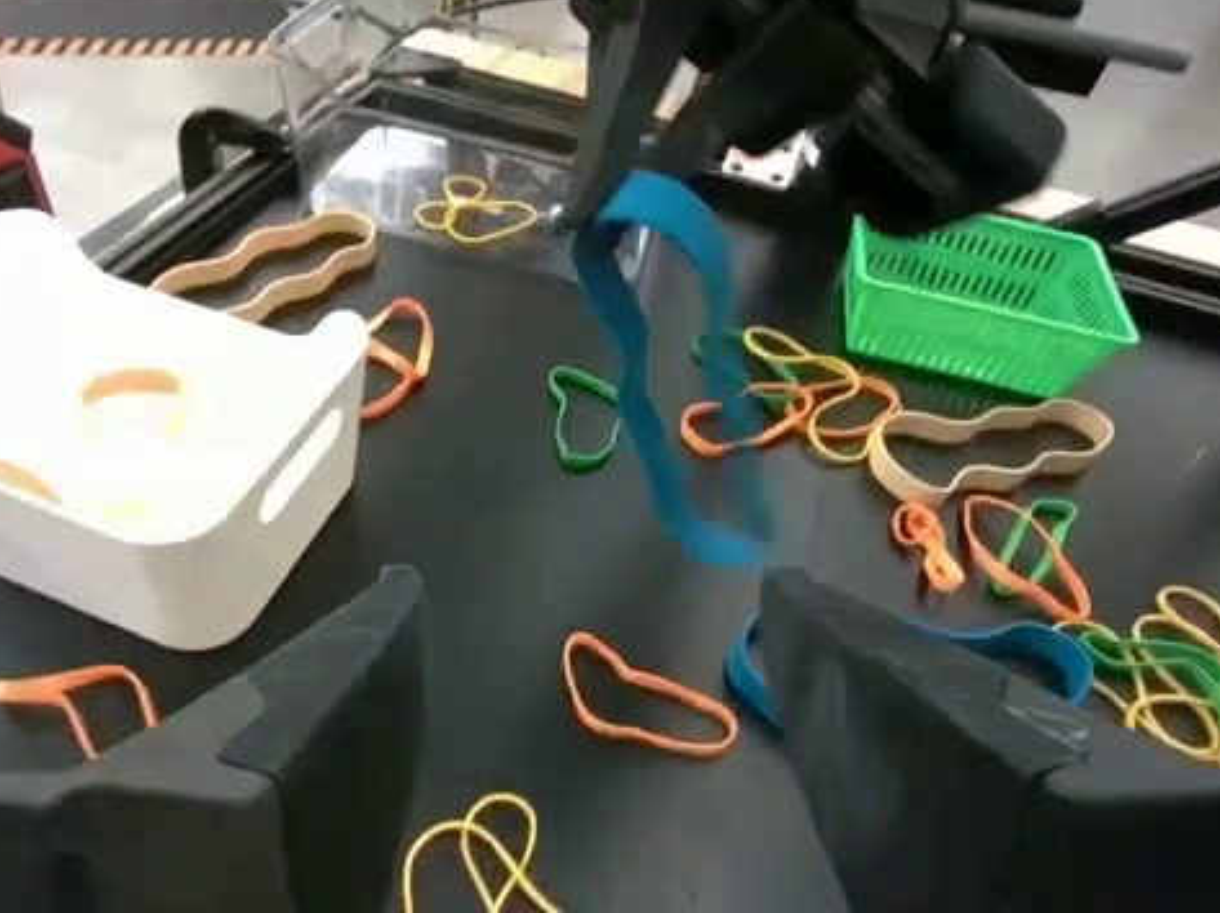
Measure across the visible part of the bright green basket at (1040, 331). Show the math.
True span ≈ 15.5 cm
Edges: (846, 267), (1136, 332)
Span in pixels = √((1136 − 846)² + (332 − 267)²) = 297 px
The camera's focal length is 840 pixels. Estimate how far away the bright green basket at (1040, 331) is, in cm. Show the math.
Distance = focal length × true span ÷ span in pixels = 840 × 15.5 ÷ 297 = 43.8 cm
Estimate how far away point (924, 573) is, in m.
0.389
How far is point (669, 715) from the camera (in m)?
0.326
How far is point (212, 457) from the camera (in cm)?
38.6
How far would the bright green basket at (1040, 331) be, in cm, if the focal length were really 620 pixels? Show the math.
Distance = focal length × true span ÷ span in pixels = 620 × 15.5 ÷ 297 = 32.4 cm
